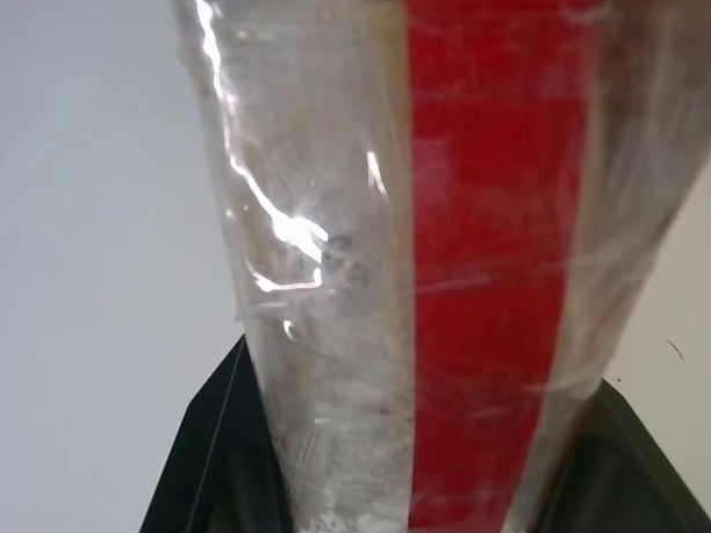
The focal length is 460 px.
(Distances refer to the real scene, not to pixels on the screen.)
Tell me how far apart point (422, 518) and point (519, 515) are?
0.015 metres

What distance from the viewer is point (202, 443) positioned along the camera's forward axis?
0.207ft

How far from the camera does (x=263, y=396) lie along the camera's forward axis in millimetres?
69

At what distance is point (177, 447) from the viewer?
0.063 meters

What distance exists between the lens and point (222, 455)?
0.062 meters

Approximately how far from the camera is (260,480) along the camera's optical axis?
6.3 cm

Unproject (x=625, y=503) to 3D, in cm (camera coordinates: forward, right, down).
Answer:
(6.5, 3.8, 3.4)

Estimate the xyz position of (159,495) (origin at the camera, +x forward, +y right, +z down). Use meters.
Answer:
(0.059, -0.025, 0.030)

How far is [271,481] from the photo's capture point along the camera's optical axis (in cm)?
6.4

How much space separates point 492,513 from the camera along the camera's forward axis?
6.8 centimetres

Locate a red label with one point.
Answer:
(493, 250)

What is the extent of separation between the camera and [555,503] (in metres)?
0.069
